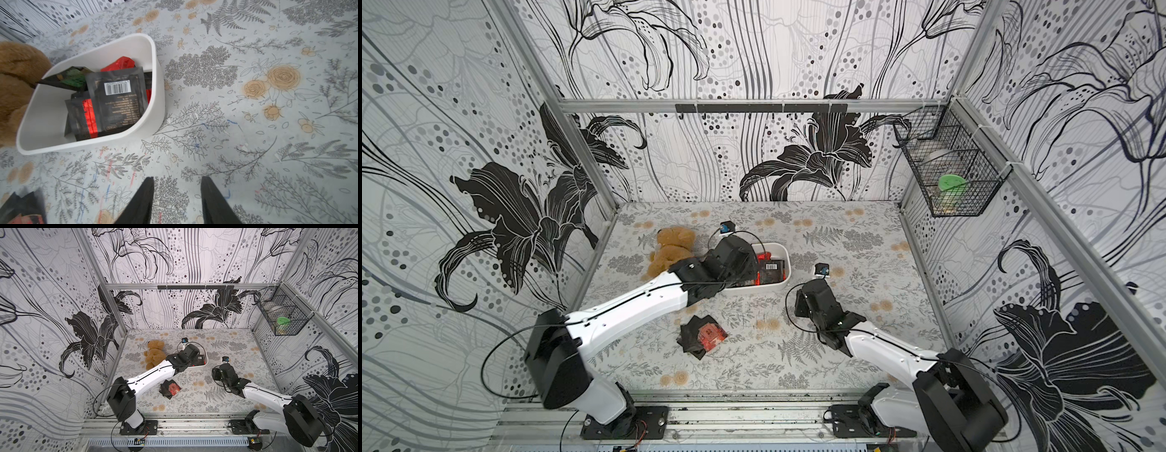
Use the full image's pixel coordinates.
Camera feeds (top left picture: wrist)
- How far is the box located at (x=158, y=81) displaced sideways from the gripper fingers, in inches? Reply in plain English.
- 1.1 inches left, roughly.
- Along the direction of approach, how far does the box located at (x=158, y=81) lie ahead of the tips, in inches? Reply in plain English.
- 4.0 inches ahead.
